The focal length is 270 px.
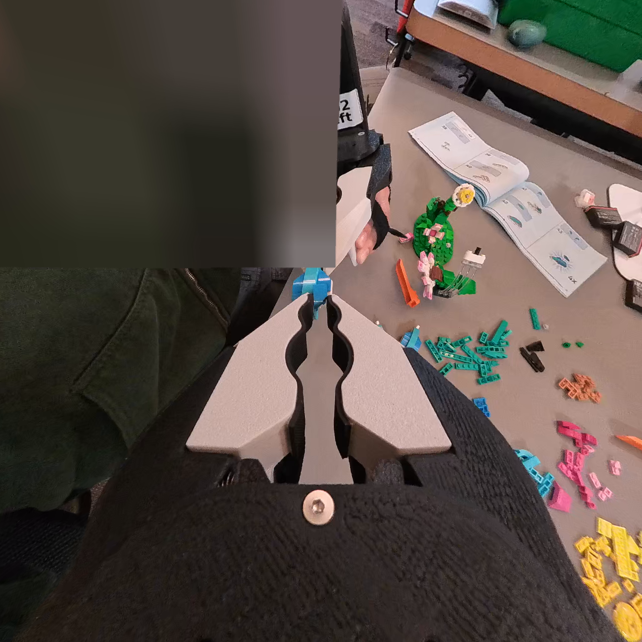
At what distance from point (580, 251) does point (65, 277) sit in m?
0.673

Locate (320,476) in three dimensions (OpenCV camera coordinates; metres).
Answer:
(-0.001, 0.170, 0.294)

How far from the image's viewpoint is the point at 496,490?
0.056 metres

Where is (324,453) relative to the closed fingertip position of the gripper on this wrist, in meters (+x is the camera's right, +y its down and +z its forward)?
(0.004, 0.163, 0.149)

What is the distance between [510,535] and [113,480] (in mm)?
80

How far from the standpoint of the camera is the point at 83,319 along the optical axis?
0.183 m

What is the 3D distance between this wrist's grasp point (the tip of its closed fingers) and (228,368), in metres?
0.078

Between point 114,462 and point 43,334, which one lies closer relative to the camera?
point 43,334

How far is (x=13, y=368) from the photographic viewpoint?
0.512 ft

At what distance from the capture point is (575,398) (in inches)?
14.54

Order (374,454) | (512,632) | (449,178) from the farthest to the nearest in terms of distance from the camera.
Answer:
(449,178) > (374,454) > (512,632)

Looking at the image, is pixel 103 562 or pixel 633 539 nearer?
pixel 103 562

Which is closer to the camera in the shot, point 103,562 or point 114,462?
point 103,562

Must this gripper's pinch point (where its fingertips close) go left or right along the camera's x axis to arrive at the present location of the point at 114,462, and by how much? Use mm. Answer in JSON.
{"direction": "left", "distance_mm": 197}

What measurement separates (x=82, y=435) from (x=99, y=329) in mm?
89

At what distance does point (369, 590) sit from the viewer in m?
0.041

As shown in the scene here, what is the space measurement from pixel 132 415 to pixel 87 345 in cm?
8.1

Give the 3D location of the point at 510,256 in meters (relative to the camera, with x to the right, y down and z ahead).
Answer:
(0.306, -0.104, 0.434)

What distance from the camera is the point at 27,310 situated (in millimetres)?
157

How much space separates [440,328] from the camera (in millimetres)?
374

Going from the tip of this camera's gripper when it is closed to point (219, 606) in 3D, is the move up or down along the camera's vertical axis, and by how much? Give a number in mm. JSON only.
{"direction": "down", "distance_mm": 55}

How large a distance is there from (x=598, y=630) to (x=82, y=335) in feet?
0.832

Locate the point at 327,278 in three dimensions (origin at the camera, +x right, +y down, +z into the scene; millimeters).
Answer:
(4, -26, 160)

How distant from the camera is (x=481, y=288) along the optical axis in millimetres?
406

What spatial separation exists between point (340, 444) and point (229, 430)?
0.833ft

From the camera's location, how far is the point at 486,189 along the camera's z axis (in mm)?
440

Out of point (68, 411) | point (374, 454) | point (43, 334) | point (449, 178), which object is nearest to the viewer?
point (374, 454)
